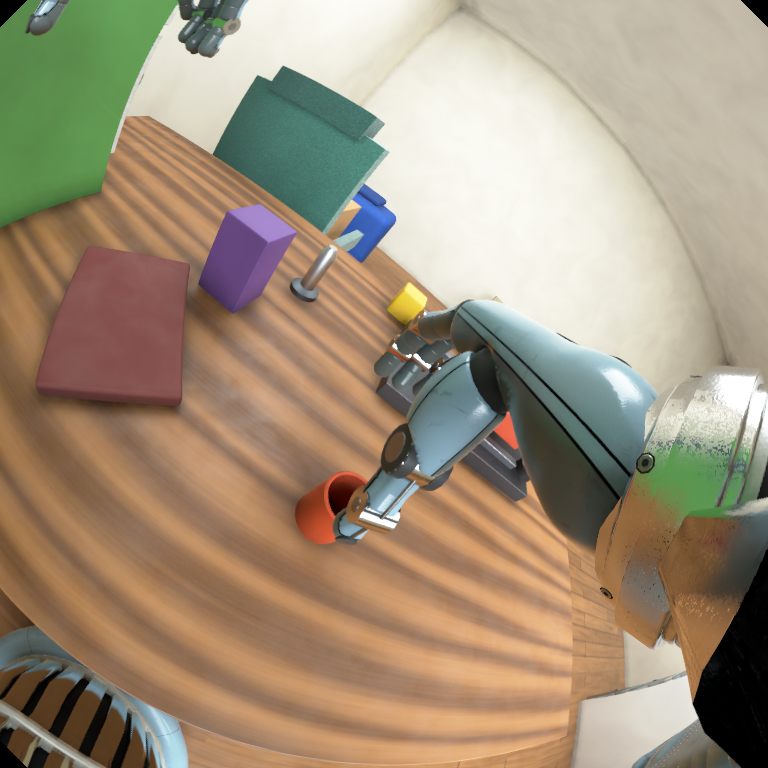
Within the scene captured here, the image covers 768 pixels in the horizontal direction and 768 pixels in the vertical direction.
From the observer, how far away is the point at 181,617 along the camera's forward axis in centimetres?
13.5

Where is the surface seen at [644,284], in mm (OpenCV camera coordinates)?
(2774, -1059, 2442)

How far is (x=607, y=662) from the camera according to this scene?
4.742 ft

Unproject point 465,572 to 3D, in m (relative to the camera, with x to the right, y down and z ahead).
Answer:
(0.094, 0.217, 0.312)

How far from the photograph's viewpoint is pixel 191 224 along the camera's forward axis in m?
0.35

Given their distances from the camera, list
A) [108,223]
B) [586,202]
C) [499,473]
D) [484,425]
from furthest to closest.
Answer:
1. [586,202]
2. [499,473]
3. [108,223]
4. [484,425]

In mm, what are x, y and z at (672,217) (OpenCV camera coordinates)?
(2918, -1684, 1914)

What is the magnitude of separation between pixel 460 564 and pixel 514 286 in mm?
3112

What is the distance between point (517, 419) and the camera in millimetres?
78

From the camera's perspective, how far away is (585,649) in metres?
1.40

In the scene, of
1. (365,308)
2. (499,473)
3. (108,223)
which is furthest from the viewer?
(365,308)

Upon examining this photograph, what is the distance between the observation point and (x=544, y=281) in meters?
2.79

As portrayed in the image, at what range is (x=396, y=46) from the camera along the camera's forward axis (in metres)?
1.55

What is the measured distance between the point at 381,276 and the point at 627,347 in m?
2.90

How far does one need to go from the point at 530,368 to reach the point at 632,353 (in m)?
4.05

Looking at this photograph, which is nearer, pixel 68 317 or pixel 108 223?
pixel 68 317

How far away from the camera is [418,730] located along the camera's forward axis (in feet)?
0.51

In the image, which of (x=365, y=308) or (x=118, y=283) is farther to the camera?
(x=365, y=308)

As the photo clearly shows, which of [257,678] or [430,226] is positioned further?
[430,226]

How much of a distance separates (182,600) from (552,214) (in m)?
3.33

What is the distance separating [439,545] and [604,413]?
313 mm

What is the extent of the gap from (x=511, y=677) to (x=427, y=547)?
22.0 centimetres

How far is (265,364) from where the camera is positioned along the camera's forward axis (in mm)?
311
